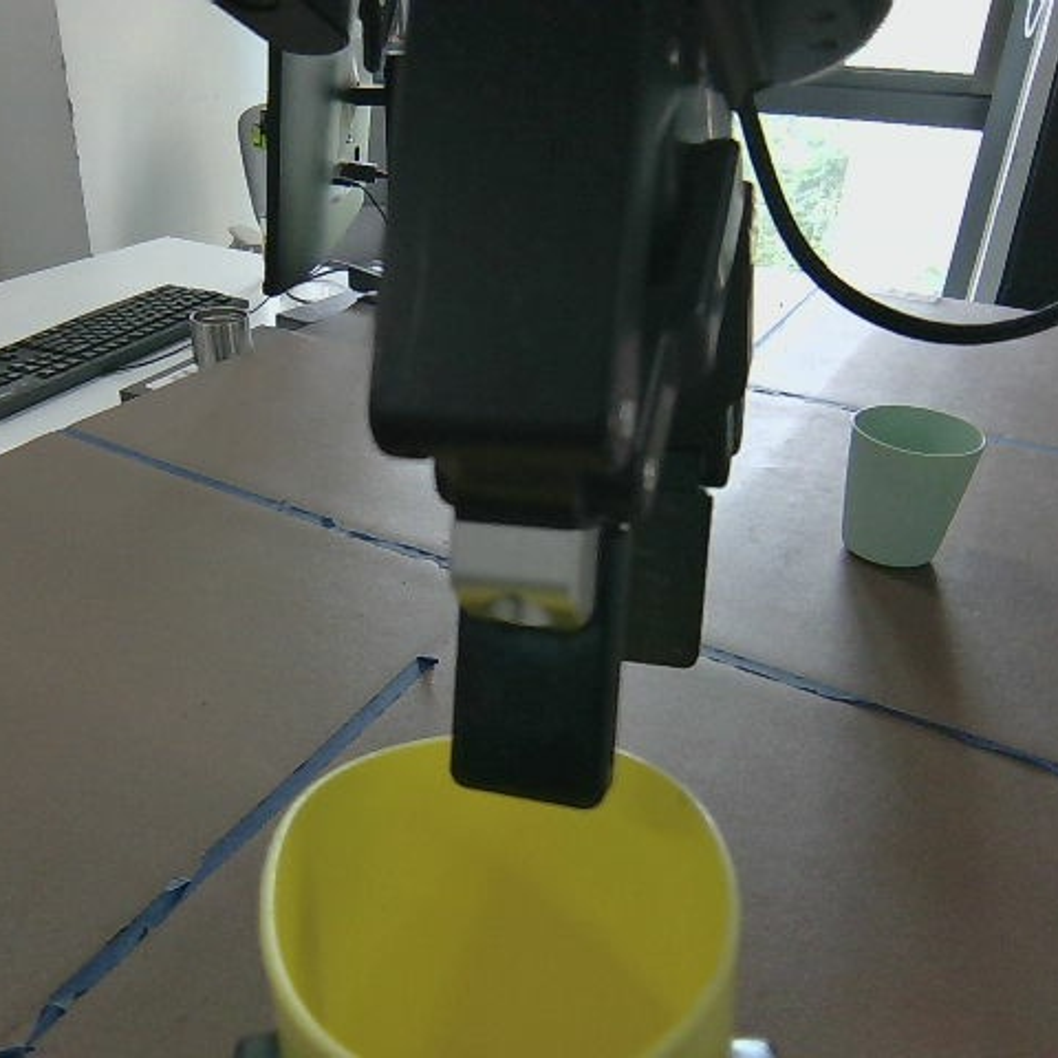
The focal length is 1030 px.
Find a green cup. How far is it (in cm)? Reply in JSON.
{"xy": [915, 457], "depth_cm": 59.0}
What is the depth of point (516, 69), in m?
0.110
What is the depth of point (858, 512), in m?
0.632
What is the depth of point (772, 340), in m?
1.014
